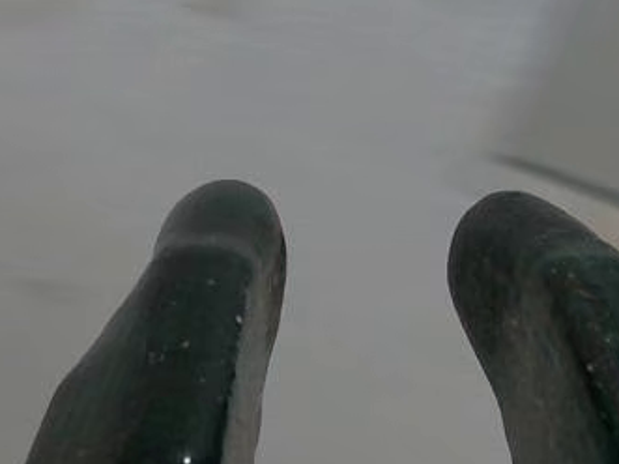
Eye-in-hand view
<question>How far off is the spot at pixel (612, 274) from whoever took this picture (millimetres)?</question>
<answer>74 mm</answer>
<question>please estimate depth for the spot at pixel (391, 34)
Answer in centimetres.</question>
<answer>31.0 cm</answer>
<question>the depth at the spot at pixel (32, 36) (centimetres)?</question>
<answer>33.8 cm</answer>
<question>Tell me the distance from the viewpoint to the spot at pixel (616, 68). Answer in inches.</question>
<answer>11.8 in</answer>
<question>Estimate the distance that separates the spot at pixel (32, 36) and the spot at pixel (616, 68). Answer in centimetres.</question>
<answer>25.3 cm</answer>
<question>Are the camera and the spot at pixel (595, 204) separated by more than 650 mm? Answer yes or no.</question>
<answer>no</answer>
